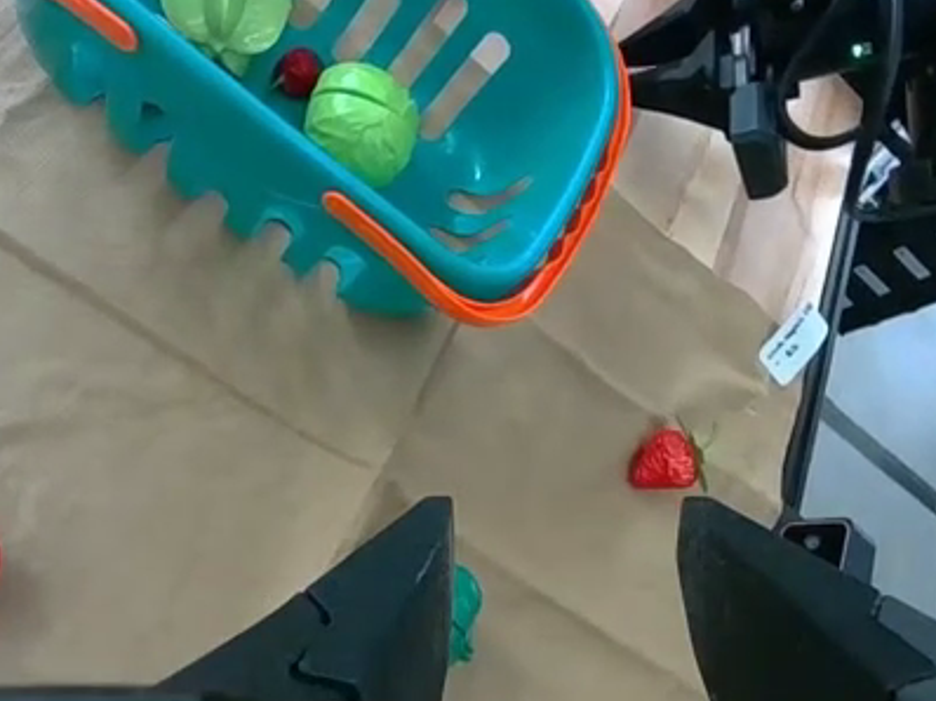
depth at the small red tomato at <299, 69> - 13.3 inches
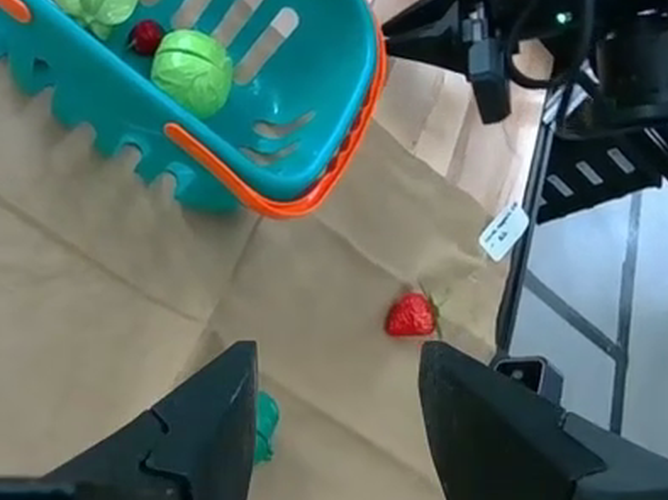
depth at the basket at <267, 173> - 10.2 inches
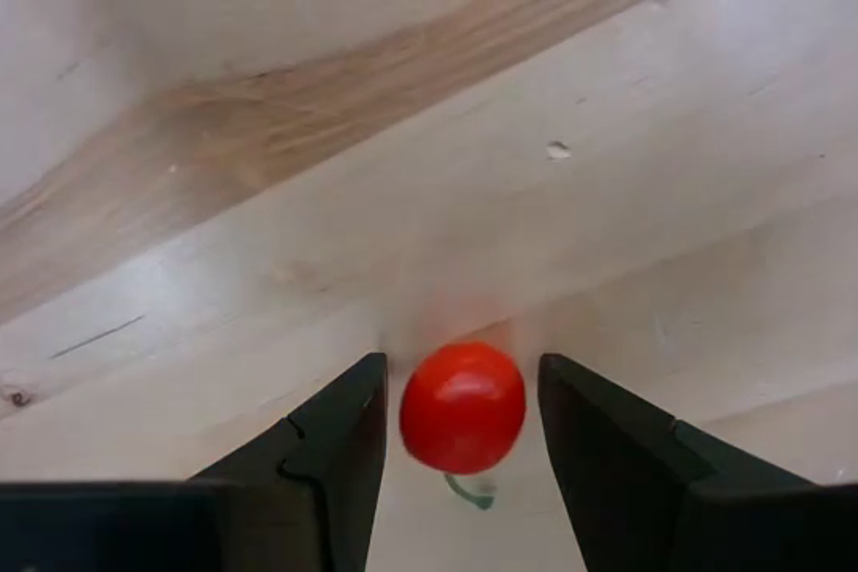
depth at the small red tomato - 3.7 inches
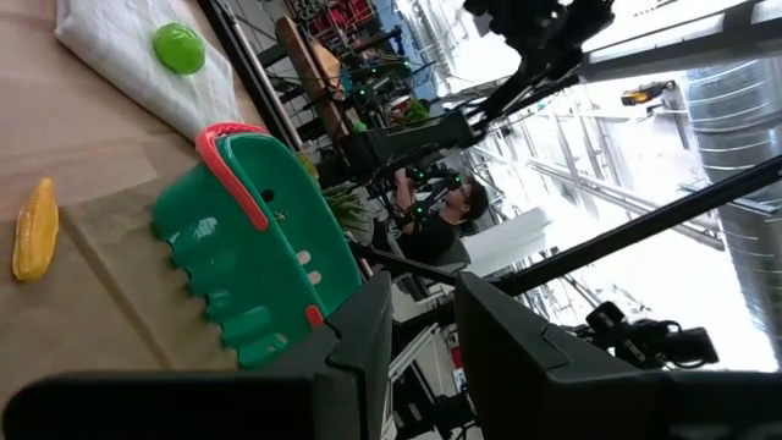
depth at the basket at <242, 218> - 11.2 inches
